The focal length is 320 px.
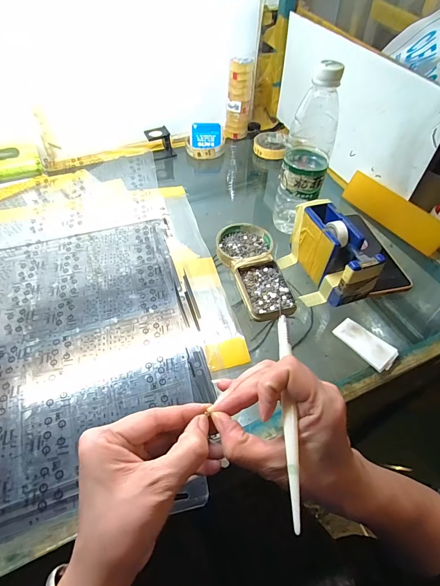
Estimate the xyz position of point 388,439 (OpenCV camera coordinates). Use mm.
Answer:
(585, 509, 1125)

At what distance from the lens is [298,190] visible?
45.7 centimetres

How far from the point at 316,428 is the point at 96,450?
13.9cm

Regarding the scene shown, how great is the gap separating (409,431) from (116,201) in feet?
3.897

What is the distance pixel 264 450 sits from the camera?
212 mm

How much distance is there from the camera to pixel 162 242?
48.9 centimetres

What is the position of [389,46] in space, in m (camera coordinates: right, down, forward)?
(0.294, -0.426, 0.560)

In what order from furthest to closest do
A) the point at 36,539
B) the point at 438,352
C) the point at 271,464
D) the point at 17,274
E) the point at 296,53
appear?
the point at 296,53 > the point at 17,274 > the point at 438,352 > the point at 36,539 > the point at 271,464

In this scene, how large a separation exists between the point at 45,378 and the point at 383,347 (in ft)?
1.254

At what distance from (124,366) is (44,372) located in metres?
0.084

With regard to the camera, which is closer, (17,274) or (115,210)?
(17,274)

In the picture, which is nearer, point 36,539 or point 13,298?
point 36,539

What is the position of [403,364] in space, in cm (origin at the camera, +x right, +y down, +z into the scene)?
(21.7, 8.6, 38.4)

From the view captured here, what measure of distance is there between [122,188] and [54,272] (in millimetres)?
210

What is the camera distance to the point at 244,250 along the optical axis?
1.591 feet

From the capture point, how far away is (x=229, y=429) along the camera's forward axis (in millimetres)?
218

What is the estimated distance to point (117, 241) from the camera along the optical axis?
0.488 metres

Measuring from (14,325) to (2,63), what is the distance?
55.4 centimetres

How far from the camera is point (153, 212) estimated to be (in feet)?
1.759

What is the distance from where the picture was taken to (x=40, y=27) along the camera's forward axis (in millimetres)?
630

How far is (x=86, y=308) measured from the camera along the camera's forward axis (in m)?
0.404

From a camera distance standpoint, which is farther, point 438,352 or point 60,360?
point 438,352

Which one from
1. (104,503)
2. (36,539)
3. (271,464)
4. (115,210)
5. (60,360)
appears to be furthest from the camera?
(115,210)
